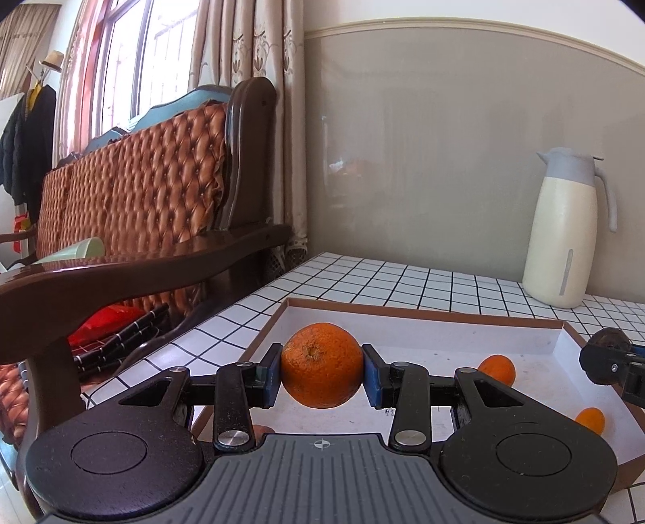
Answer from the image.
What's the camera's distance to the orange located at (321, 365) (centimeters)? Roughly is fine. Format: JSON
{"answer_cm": 12}

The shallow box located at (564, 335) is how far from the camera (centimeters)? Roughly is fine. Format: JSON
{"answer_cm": 26}

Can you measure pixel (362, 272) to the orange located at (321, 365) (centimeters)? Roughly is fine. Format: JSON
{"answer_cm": 44}

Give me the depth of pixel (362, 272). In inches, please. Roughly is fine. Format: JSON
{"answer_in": 22}

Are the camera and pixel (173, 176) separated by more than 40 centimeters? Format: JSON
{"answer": true}

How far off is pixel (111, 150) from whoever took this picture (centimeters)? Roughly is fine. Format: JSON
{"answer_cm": 73}

